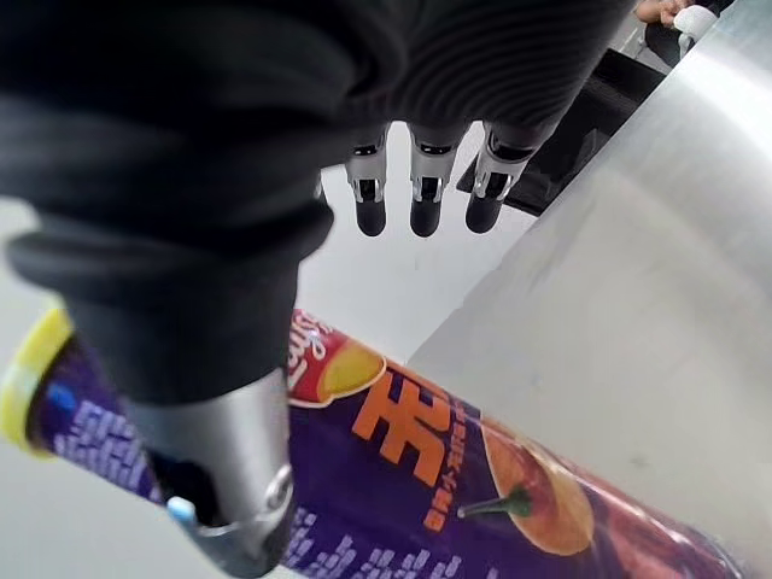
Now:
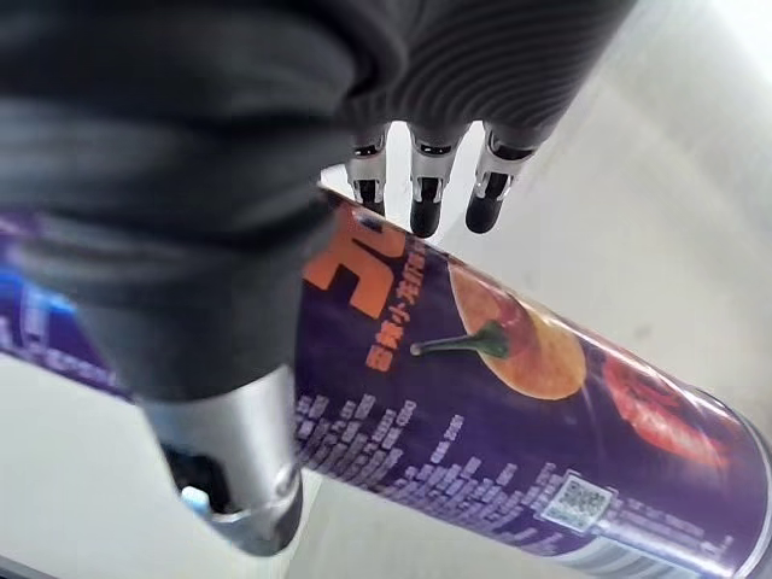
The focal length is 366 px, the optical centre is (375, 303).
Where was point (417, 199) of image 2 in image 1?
on the gripper
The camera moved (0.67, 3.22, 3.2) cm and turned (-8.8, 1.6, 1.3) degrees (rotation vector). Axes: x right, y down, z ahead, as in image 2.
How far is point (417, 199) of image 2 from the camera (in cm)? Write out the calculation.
Same point in image 1: it moves with the camera, so can't triangulate
Depth by eye ≈ 17.1 cm
